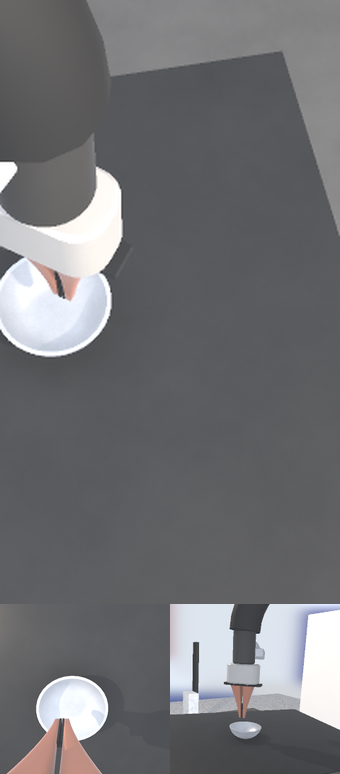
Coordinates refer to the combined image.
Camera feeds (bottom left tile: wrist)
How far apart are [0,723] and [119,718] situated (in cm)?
15.7

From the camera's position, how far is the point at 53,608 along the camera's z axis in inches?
6.97

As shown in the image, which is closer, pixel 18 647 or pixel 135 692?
pixel 18 647

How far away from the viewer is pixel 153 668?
209 mm

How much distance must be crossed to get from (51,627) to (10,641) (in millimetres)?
50

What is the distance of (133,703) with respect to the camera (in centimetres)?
22.2

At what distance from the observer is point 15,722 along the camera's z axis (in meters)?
0.22

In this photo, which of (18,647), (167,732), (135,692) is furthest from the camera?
(167,732)

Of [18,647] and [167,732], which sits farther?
[167,732]

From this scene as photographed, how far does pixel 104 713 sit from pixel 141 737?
82mm

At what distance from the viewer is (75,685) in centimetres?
20.1

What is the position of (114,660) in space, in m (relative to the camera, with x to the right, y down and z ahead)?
(0.035, -0.034, 0.202)

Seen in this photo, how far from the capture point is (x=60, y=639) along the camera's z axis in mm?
188

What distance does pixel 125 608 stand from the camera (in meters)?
0.18

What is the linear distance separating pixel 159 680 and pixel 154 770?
0.472 feet

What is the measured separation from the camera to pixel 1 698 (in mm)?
204

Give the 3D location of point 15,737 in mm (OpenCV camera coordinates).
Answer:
(-95, 67, 224)
